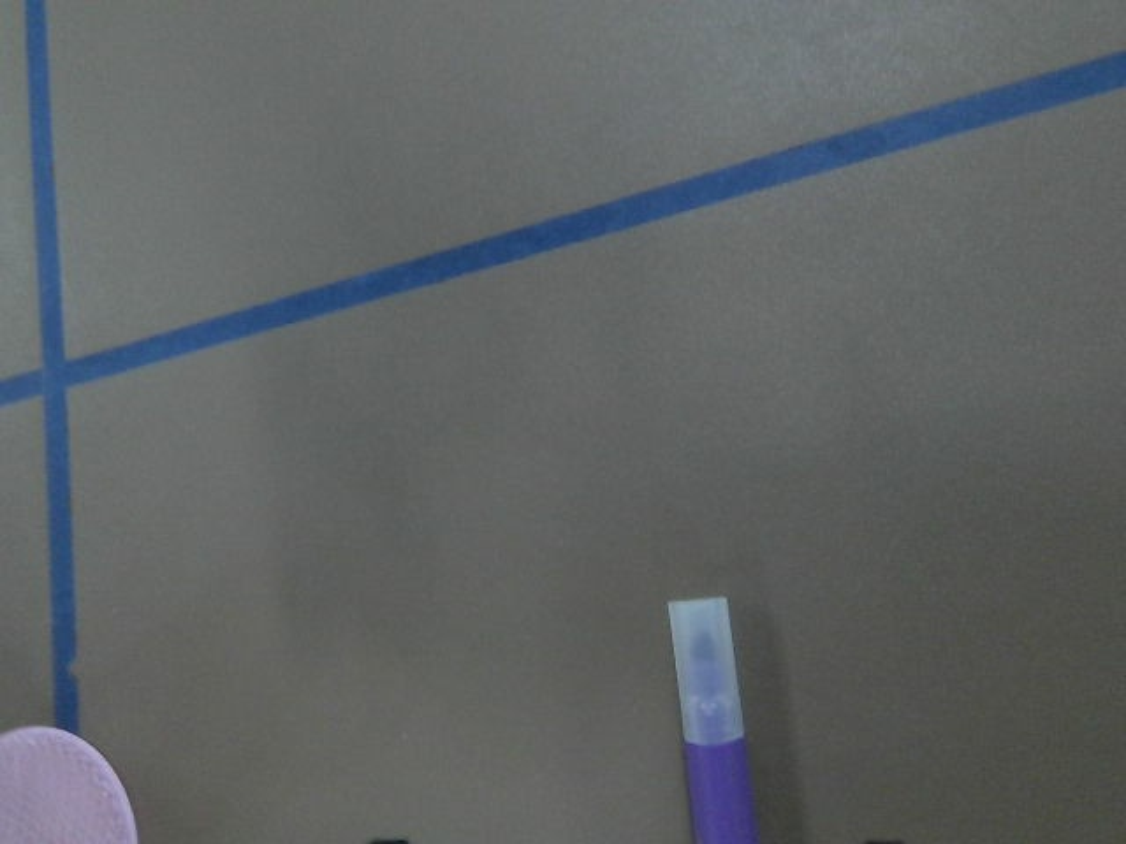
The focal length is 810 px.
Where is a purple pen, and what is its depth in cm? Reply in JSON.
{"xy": [722, 800], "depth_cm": 20.1}
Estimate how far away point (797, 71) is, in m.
0.240
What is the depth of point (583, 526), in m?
0.235
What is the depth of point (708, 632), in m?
0.210
